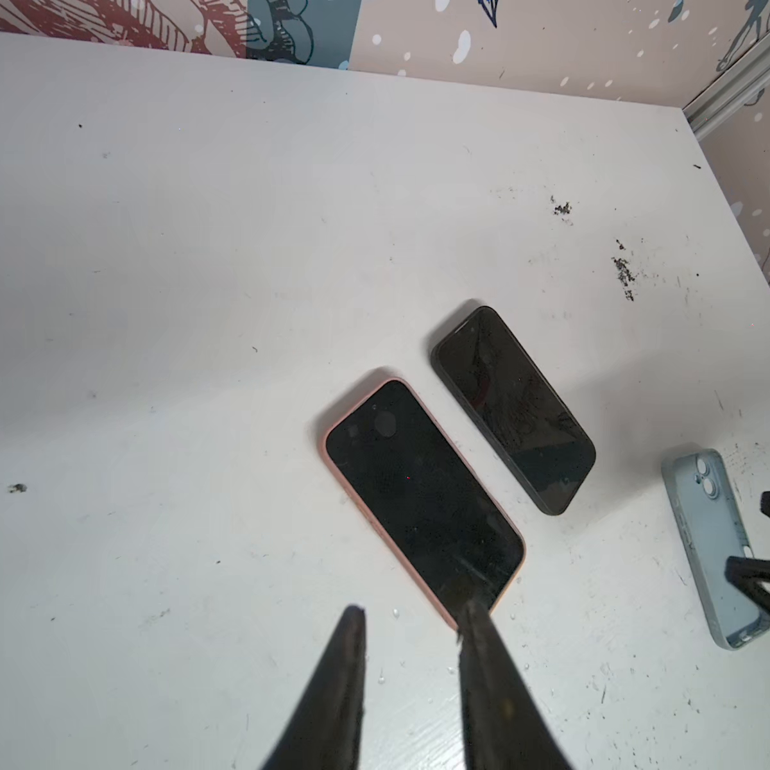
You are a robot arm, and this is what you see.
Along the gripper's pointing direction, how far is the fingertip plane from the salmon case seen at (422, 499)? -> It's 152 mm.
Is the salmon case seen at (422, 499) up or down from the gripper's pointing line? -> You'd move down.
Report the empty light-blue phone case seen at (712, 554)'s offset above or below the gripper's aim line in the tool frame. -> It's 216 mm down in the gripper's frame.
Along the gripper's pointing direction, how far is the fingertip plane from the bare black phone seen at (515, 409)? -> It's 221 mm.
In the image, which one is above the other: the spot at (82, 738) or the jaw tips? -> In the image, the jaw tips are above the spot at (82, 738).
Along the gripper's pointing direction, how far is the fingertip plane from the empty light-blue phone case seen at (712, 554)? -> It's 211 mm.
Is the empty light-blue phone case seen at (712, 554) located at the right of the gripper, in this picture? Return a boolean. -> true
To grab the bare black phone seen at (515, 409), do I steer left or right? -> Right, no doubt.
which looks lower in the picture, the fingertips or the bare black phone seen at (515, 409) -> In the picture, the fingertips appear lower than the bare black phone seen at (515, 409).
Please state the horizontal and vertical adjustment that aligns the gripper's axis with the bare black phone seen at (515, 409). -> Go 82 mm right and 81 mm down.
